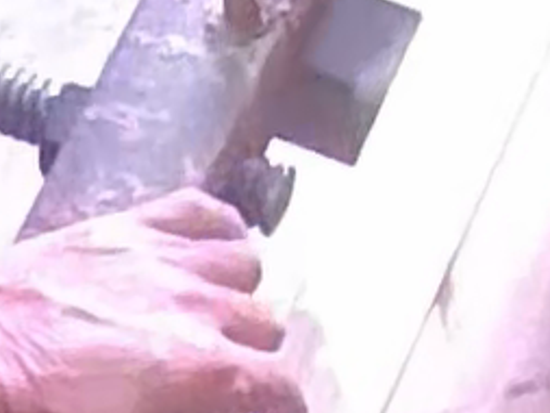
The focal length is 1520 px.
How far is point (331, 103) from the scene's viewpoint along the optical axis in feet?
2.15

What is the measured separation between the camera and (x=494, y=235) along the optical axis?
578mm

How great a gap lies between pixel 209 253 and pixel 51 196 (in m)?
0.06

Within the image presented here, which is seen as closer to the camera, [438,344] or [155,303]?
[155,303]

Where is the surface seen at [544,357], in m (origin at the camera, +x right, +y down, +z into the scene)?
(0.100, 0.056, 0.564)

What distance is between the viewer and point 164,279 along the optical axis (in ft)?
1.59

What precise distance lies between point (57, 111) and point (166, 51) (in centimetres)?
7.1

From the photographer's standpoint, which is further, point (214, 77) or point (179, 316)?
point (214, 77)

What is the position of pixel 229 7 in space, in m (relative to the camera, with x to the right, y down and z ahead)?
(-0.016, -0.070, 0.534)

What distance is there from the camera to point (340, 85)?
65.1 cm

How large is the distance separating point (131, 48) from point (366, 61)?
0.14 meters

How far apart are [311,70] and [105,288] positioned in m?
0.20

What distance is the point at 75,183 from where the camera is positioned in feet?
1.74

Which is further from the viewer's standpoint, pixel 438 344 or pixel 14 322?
pixel 438 344

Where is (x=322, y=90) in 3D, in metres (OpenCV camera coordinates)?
(0.020, -0.050, 0.652)

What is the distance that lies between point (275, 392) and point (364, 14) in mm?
216

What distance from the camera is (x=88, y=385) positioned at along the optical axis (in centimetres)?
46.2

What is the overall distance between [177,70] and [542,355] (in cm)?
17.1

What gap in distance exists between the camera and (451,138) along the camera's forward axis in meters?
1.00

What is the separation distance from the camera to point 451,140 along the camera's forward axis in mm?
1004

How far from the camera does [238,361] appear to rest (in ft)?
1.57
